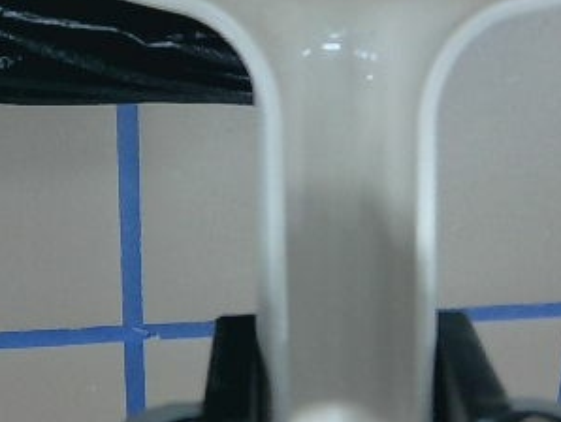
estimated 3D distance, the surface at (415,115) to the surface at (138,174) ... 27.6 cm
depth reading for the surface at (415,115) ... 14.3 cm
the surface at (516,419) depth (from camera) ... 11.8 cm
